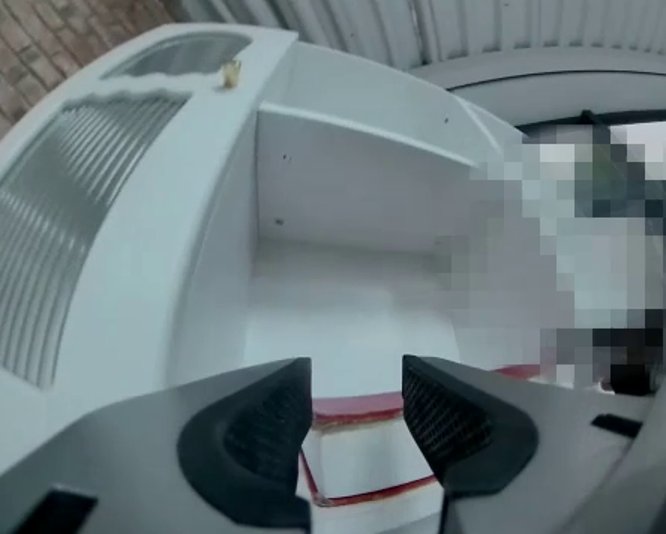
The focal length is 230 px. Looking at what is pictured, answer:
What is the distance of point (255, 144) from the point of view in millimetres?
246

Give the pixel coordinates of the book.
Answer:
(362, 468)

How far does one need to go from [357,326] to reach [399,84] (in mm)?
558

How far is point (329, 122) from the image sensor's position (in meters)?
0.228

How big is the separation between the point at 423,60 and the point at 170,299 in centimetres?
185.7

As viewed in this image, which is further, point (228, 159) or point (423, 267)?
point (423, 267)

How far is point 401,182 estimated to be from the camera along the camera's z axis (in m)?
0.308

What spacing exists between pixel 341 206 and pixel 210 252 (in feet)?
0.790

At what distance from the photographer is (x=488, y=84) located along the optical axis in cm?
101.9

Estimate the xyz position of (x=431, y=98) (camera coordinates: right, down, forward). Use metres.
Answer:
(0.243, -0.429, 0.452)

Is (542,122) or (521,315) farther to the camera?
(542,122)

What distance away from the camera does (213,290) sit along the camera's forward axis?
0.556ft

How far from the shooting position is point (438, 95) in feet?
1.458

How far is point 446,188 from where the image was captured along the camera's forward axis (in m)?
0.316

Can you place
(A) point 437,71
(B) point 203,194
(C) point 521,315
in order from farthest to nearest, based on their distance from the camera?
(A) point 437,71
(C) point 521,315
(B) point 203,194

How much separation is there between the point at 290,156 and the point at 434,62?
1659 millimetres

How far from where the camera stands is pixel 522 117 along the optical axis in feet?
3.787

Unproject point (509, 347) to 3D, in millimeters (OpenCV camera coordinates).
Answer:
(289, 141, 306)
